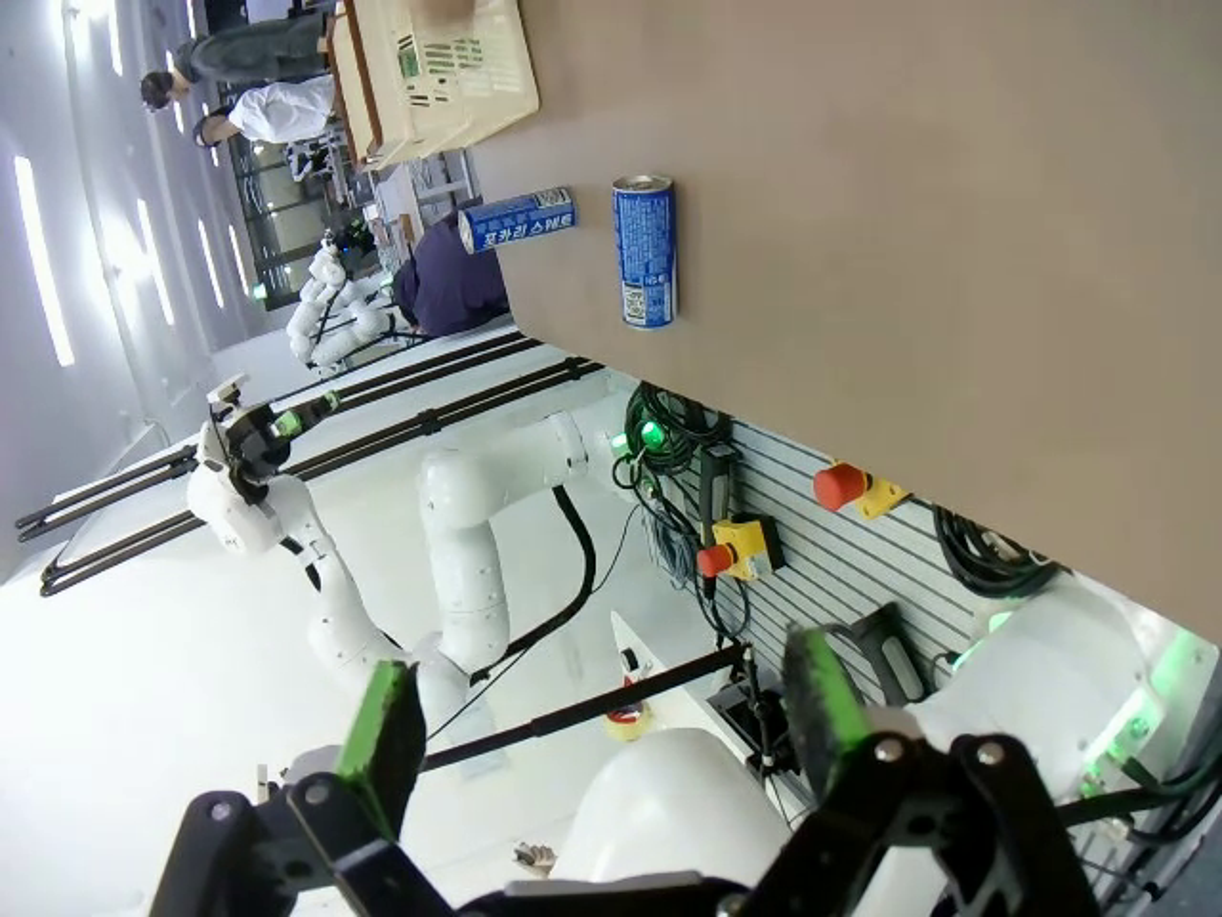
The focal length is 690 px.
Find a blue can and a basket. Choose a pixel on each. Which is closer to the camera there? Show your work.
Blue can: pixel (642, 195), depth ≈ 54.7 cm
Basket: pixel (451, 77), depth ≈ 69.8 cm
Depths: 54.7 < 69.8
Closer to the camera: blue can
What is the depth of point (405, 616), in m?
1.72
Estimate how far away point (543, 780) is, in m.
1.76
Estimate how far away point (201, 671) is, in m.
1.54
